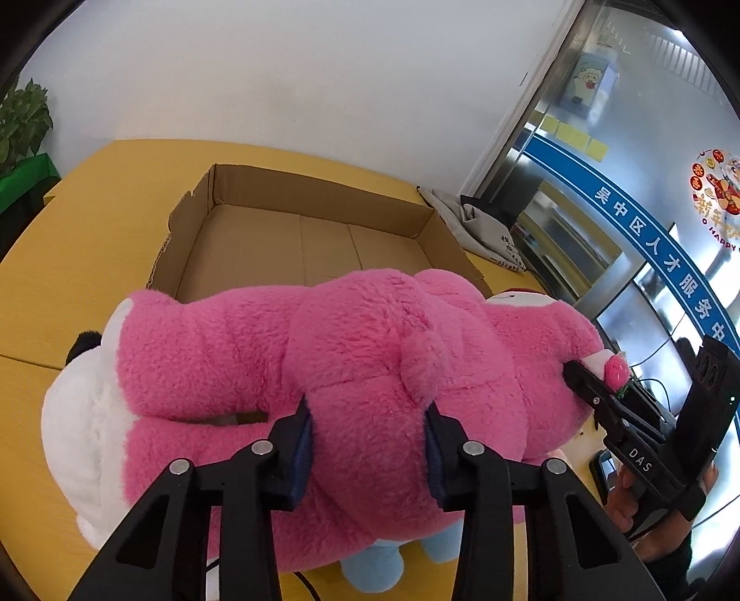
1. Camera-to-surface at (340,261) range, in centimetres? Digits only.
43.8
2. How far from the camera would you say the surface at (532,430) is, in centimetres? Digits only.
15.4
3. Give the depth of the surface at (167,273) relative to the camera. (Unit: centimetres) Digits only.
23.9
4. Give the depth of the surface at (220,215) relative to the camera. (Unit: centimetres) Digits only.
40.3
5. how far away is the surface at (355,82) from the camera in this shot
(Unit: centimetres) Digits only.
62.5
